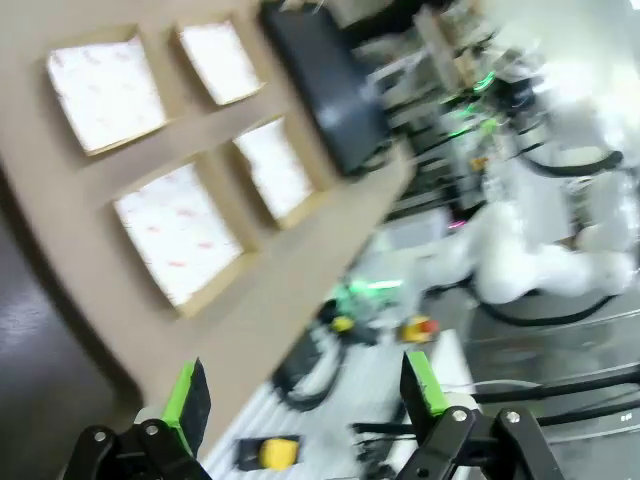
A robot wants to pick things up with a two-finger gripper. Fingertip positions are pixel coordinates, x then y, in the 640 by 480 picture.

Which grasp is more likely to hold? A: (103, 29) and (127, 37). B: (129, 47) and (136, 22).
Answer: B

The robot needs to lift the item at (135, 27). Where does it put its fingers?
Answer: [[109, 23], [121, 42]]

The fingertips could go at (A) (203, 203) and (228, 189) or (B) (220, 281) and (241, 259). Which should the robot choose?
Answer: A

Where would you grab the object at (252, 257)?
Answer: [[219, 257], [243, 282]]

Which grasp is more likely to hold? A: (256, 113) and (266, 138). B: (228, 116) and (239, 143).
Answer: A

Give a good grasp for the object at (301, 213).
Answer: [[298, 193], [311, 218]]

